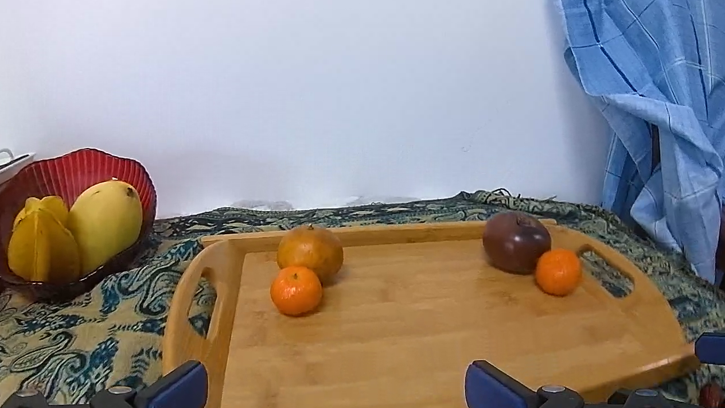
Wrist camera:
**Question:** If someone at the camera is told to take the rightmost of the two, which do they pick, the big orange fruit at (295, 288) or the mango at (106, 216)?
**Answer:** the big orange fruit

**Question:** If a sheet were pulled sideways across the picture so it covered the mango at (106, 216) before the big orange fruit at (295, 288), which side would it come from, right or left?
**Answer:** left

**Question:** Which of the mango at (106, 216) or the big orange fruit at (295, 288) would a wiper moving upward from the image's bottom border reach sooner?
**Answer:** the big orange fruit

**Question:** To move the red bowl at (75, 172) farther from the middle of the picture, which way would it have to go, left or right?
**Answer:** left

